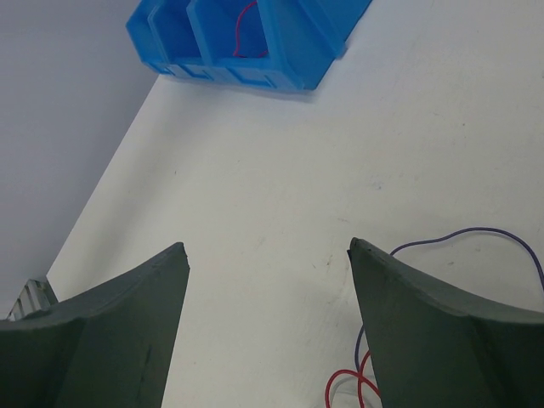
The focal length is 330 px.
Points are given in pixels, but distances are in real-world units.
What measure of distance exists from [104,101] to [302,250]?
647 mm

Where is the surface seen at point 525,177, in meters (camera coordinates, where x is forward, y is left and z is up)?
(0.196, -0.151, 0.019)

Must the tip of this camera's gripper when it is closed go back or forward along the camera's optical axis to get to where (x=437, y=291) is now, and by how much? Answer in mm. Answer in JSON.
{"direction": "back", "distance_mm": 62}

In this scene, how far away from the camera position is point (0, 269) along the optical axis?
25.90 inches

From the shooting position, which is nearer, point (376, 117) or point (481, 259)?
point (481, 259)

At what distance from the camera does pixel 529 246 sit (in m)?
0.181

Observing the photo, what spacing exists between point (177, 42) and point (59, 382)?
0.554 m

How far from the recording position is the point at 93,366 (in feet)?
0.230

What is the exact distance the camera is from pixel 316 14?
30.8 centimetres

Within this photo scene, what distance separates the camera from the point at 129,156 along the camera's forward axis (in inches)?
24.63

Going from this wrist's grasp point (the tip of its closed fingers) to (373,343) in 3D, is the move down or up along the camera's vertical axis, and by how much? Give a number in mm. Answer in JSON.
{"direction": "down", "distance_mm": 32}

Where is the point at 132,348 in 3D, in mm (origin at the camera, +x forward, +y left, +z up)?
(89, 38, -38)

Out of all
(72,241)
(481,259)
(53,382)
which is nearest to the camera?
(53,382)

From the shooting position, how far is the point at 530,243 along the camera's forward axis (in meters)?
0.181

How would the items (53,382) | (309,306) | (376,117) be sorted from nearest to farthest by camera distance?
(53,382) → (309,306) → (376,117)

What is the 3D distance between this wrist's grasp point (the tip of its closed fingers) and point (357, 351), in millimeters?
115

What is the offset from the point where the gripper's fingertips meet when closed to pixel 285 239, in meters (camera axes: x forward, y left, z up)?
(0.145, -0.012, -0.010)

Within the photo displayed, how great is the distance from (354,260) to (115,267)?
42.6 cm

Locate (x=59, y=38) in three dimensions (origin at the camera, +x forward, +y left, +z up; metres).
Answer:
(0.644, 0.418, 0.333)

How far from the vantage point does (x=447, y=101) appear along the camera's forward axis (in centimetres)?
25.0

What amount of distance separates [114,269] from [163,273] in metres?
0.414

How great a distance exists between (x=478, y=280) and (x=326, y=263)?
103mm

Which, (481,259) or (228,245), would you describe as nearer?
(481,259)

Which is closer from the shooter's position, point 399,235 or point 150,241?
point 399,235

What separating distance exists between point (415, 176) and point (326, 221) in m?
0.076

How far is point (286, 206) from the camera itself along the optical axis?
1.017 feet

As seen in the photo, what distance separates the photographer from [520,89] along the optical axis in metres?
0.219
